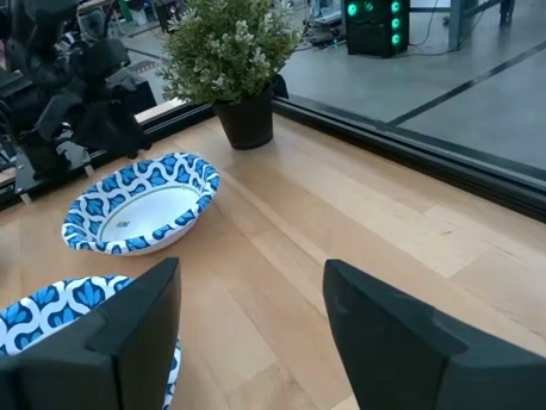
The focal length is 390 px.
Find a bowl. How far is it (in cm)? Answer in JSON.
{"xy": [140, 209], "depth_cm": 49.9}
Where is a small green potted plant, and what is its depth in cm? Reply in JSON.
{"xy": [231, 41], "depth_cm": 44.1}
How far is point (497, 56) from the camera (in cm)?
276.5
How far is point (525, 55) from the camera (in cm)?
266.3
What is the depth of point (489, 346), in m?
0.062
